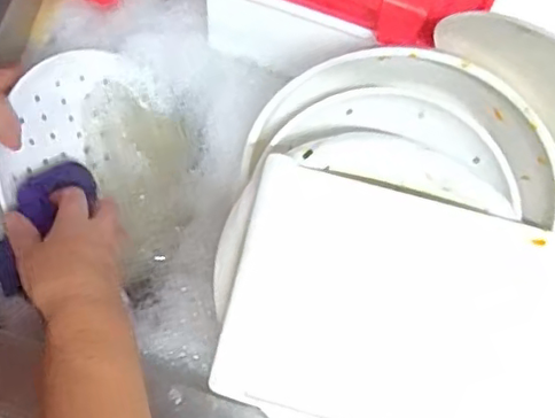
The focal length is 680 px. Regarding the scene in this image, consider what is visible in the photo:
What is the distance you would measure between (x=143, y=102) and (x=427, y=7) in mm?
252

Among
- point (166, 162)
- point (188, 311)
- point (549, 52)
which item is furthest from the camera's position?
point (166, 162)

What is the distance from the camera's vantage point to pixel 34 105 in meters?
0.559

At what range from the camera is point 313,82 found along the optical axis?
55.2 centimetres

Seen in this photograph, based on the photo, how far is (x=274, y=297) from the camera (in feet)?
1.594

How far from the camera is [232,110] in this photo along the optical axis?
603 millimetres

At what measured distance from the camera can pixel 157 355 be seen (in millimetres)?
510

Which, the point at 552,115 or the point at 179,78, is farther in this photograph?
the point at 179,78

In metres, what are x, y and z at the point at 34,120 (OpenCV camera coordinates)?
(-0.208, -0.076, 0.562)

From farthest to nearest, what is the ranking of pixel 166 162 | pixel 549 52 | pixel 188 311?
pixel 166 162
pixel 188 311
pixel 549 52

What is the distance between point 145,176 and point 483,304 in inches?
11.47

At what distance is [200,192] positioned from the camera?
0.586m

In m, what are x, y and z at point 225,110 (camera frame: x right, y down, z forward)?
(-0.047, -0.088, 0.603)

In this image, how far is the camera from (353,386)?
19.28 inches

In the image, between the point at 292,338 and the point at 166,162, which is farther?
the point at 166,162

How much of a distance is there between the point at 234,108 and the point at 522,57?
0.238 metres

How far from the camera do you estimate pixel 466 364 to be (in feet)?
1.665

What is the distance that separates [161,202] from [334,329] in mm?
187

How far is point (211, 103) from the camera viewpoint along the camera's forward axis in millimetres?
604

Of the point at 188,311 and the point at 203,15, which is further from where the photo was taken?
the point at 203,15

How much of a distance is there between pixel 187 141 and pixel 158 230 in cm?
8.5

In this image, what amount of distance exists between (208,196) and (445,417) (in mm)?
248

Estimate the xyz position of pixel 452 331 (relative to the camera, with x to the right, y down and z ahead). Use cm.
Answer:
(12.4, 8.7, 51.6)
